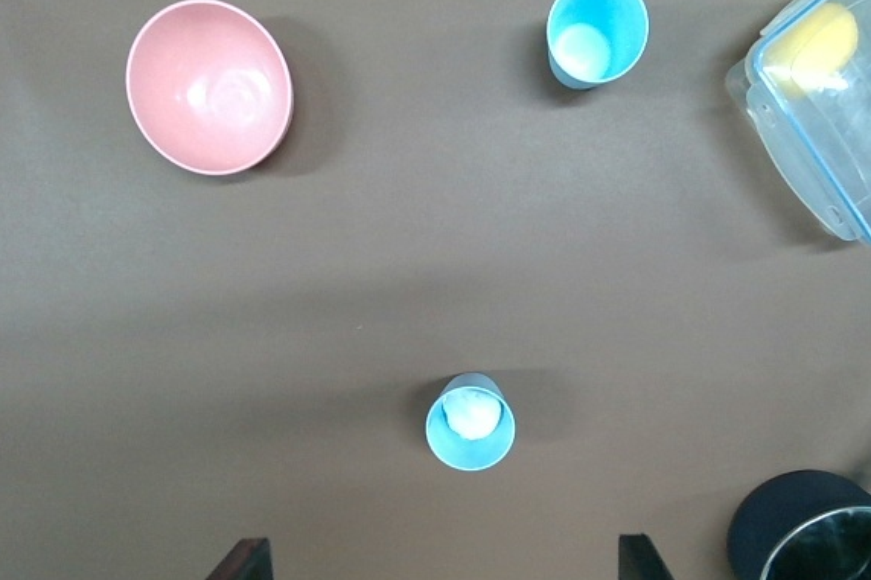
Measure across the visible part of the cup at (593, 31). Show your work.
Physical span ≈ 8.5 cm
Edge pixels: (547, 31), (647, 31)
Apparent span = 647 − 547 = 100 px
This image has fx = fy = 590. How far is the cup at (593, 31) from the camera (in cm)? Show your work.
Depth = focal length × physical span ÷ apparent span = 590 × 8.5 ÷ 100 = 50.1 cm
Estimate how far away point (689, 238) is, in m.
0.558
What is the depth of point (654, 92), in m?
0.533
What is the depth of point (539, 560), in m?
0.626
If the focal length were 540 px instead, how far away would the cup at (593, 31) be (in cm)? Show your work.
Depth = focal length × physical span ÷ apparent span = 540 × 8.5 ÷ 100 = 45.9 cm
